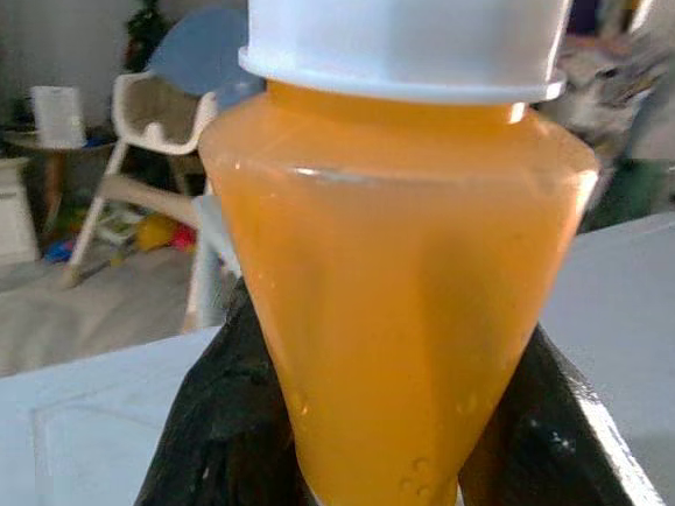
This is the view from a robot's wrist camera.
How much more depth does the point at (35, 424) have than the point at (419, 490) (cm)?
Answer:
by 14.7 cm
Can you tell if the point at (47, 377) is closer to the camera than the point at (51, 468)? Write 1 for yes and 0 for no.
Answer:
0
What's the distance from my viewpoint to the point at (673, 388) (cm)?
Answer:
About 30.1 cm.
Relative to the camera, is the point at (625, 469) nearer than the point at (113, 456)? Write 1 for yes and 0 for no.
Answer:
1
